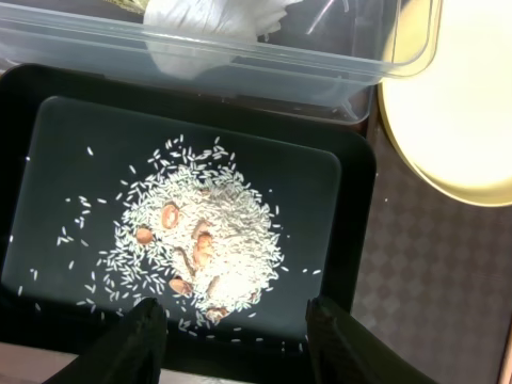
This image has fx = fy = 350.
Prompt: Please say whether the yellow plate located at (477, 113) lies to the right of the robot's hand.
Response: Yes

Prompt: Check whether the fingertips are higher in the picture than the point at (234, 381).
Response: Yes

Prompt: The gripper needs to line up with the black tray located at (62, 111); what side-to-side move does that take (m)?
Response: 0.133 meters to the left

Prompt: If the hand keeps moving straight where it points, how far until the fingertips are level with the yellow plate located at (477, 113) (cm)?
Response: About 22.0 centimeters

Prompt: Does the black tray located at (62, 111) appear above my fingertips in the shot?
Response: Yes

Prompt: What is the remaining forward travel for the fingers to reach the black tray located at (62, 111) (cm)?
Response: About 19.9 centimeters

